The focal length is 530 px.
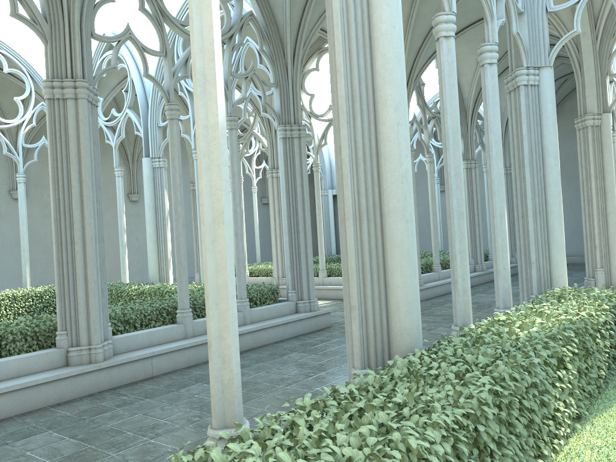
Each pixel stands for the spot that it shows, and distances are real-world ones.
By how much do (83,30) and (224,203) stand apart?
18.4 feet

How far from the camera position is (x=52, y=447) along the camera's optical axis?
4983 mm

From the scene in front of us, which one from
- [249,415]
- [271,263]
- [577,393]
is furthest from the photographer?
[271,263]

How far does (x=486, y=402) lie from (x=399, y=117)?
83.7 inches

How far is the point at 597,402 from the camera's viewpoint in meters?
5.10

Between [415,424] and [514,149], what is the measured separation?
247 inches

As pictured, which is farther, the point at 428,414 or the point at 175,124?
the point at 175,124

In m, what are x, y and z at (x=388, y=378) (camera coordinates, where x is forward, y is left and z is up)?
(3.35, -0.50, -0.92)

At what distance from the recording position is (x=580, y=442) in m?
4.21

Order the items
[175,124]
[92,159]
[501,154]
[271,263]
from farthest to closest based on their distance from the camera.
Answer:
[271,263] > [175,124] > [92,159] > [501,154]

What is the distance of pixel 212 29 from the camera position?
9.65ft

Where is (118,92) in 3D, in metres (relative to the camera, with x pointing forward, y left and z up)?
(20.02, 7.10, 5.18)

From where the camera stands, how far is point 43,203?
1933 cm

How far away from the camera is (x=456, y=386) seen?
10.2 ft

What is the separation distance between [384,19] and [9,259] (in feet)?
59.4

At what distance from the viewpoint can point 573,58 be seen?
11.7 metres

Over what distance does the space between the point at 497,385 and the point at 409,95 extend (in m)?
12.0

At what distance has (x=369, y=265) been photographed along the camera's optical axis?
13.3 ft

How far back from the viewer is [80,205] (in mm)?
6980

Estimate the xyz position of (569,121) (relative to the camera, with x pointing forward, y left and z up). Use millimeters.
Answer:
(23364, -11447, 4782)

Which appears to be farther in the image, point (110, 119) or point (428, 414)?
point (110, 119)

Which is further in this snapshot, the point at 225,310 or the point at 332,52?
the point at 332,52

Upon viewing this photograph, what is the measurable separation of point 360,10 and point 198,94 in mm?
1797
